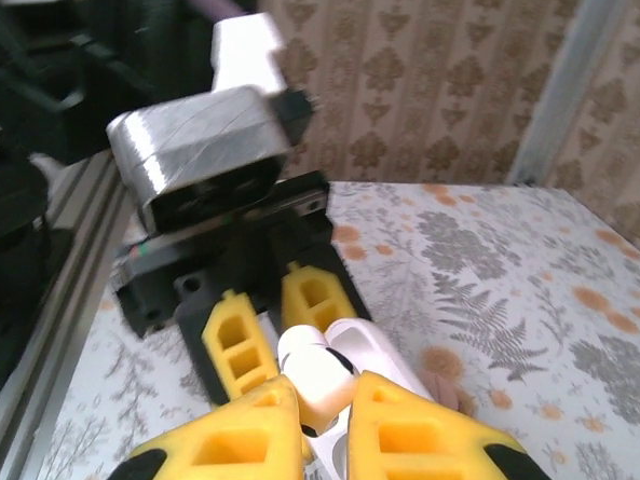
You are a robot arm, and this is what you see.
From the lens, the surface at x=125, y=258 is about 15cm away.
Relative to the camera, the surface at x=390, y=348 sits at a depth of 14cm.
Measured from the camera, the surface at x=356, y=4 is 60cm away.
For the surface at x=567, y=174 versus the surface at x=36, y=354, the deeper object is the surface at x=567, y=174.
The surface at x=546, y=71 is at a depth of 71cm.
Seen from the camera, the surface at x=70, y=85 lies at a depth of 21cm.
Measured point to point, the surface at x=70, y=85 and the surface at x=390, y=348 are 20cm apart.
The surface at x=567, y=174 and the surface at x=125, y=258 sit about 79cm from each other.
